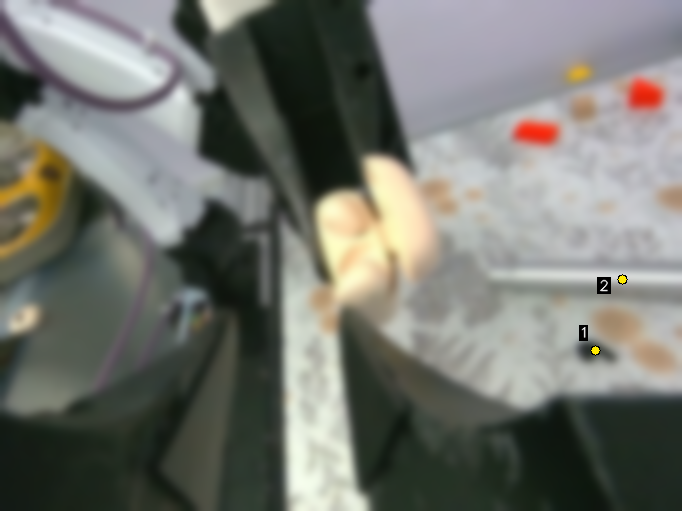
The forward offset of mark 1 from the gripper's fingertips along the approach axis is 12.4 centimeters.
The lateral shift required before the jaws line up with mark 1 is 28.1 centimeters right.
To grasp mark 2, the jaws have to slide right.
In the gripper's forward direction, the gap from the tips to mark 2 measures 17.8 centimeters.
